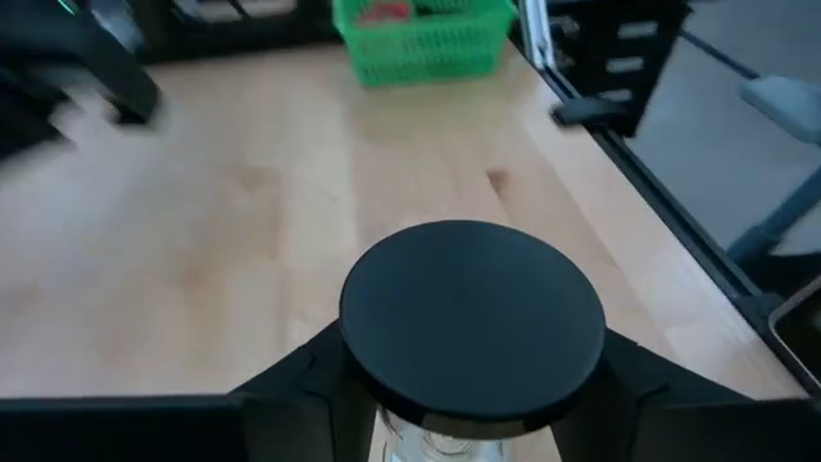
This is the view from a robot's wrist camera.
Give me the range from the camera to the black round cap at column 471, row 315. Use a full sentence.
The depth of the black round cap at column 471, row 315 is 73 millimetres.

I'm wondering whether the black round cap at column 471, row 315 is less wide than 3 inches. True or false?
true

